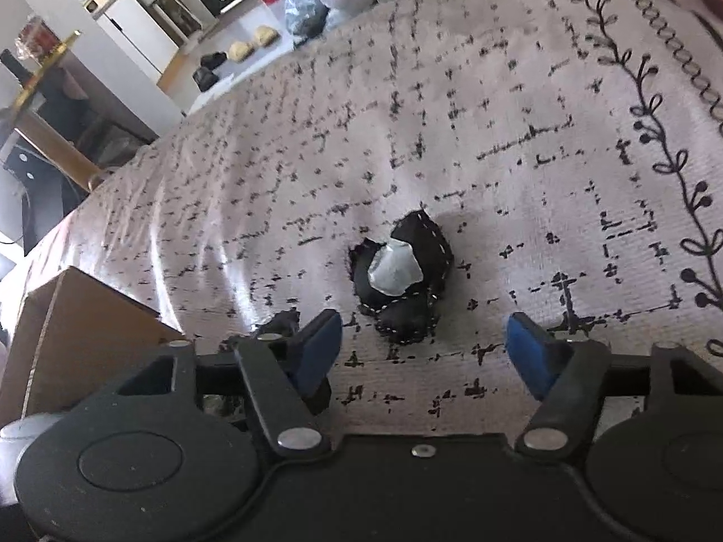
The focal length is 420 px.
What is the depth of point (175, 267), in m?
0.31
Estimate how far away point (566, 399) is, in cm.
6.7
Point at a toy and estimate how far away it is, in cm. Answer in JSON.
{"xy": [407, 280], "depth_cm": 18.8}
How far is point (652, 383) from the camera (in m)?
0.07
